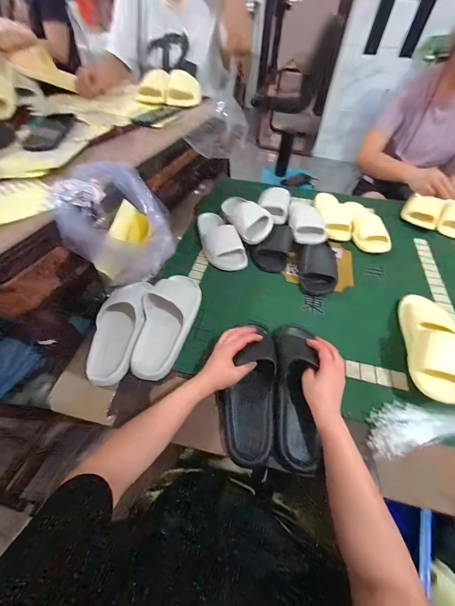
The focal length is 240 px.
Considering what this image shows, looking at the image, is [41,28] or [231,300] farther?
[41,28]

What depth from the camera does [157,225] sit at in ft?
1.91

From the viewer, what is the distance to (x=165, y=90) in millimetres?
796

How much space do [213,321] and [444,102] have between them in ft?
3.91

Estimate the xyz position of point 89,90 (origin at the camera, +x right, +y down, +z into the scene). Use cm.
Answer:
(-47.0, -72.4, 81.4)

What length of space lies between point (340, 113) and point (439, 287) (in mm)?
2181

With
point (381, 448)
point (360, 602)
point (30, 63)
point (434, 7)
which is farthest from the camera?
point (434, 7)

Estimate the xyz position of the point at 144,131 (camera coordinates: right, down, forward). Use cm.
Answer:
(-22.8, -47.0, 65.4)

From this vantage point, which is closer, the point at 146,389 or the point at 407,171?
the point at 146,389

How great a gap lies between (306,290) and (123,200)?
49.9 centimetres

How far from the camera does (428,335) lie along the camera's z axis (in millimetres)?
468

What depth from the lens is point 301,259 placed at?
2.253 feet

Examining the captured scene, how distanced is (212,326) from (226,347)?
0.12 m

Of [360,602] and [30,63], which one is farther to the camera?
[30,63]

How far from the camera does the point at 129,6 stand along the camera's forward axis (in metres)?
0.96

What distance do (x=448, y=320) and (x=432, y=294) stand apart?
0.14m

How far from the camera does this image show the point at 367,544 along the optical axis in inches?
12.44

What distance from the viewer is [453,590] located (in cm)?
64.2

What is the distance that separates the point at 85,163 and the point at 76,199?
110 millimetres

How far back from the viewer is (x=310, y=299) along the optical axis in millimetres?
638

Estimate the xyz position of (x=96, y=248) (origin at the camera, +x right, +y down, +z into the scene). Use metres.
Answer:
(-0.268, -0.112, 0.490)

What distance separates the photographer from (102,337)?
0.52 metres

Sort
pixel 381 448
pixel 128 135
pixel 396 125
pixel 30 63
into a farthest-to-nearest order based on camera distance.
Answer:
pixel 396 125 → pixel 30 63 → pixel 128 135 → pixel 381 448
